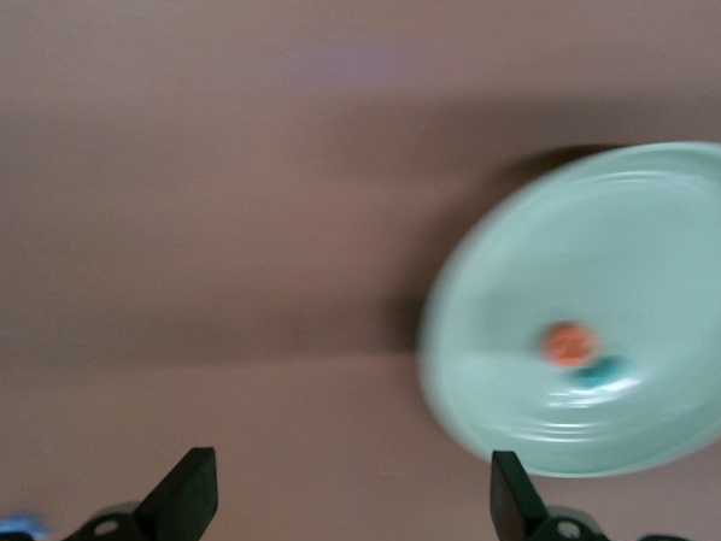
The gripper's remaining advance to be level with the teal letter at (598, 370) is 4.2 inches.
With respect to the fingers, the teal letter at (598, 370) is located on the right.
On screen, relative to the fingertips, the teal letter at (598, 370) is higher.
